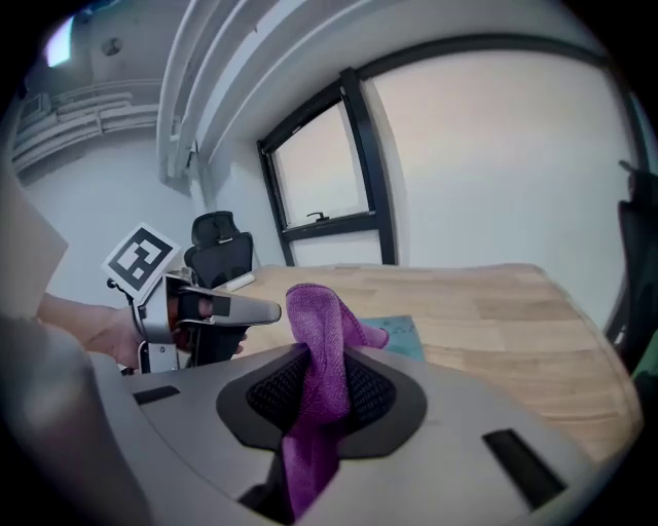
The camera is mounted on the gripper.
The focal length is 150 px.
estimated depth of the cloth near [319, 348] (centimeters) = 9.5
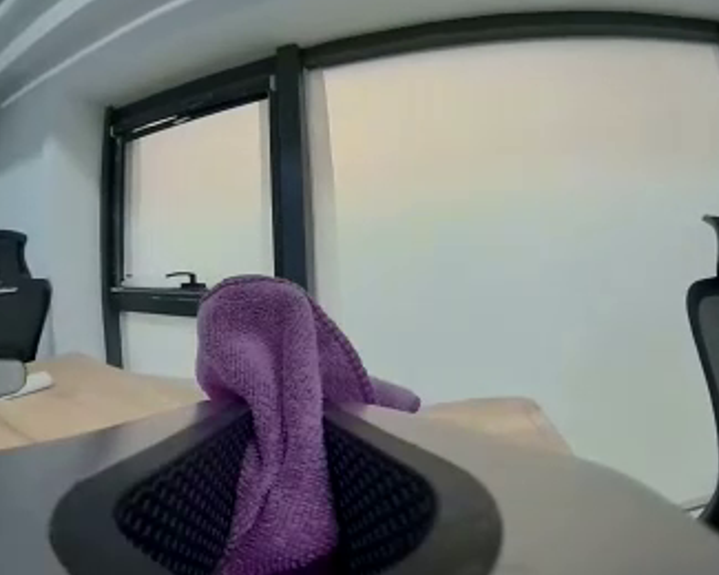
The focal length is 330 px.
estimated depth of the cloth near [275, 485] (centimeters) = 9.2
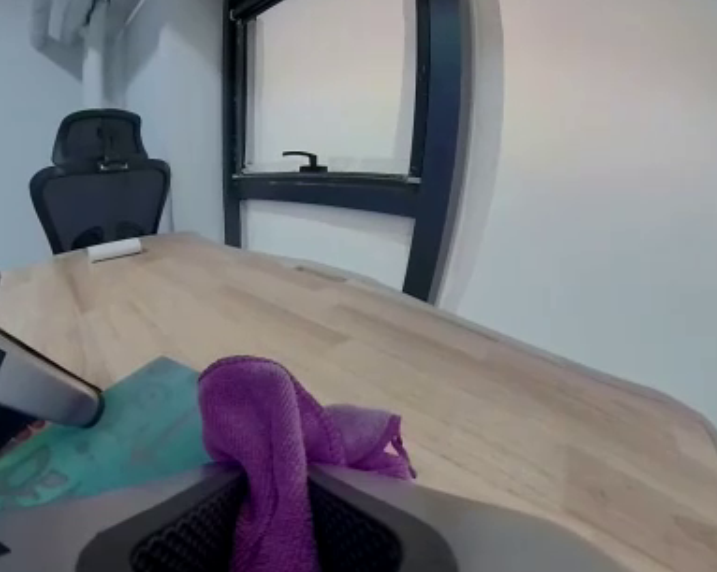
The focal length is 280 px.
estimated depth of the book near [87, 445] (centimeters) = 8.8
